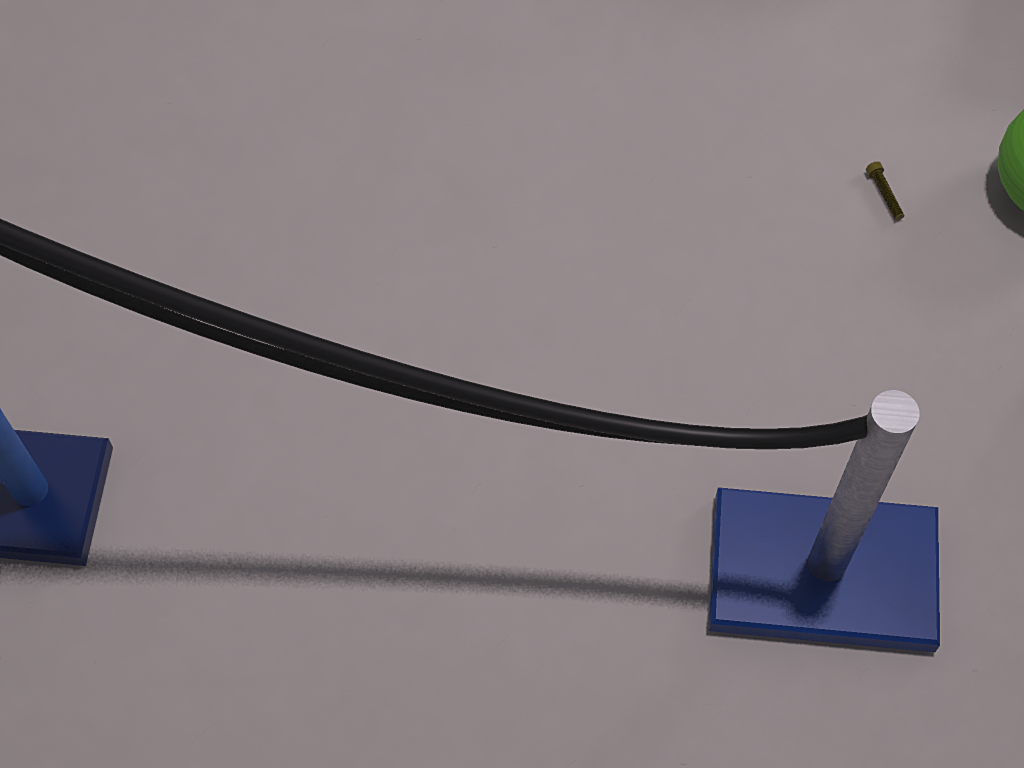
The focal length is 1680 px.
I'd like to know which is nearer the camera: point (310, 614) or point (817, 89). Answer: Point (310, 614)
If I'm looking through this camera, how far away is point (10, 395)? Answer: 886 mm
Find the distance between the bolt seen at (885, 189) and the camera. Answer: 932 mm
How far would I have to move to get from the bolt seen at (885, 189) to point (9, 509) in a straight line? Answer: 499 mm
